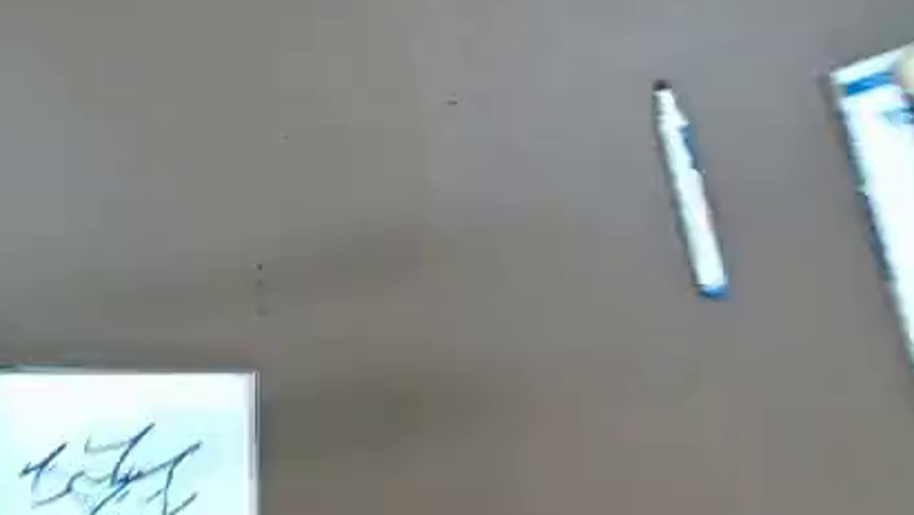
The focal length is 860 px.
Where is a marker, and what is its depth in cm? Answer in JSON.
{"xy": [673, 129], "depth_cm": 52.6}
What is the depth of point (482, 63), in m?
0.52
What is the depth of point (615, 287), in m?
0.54
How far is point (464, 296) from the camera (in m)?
0.53
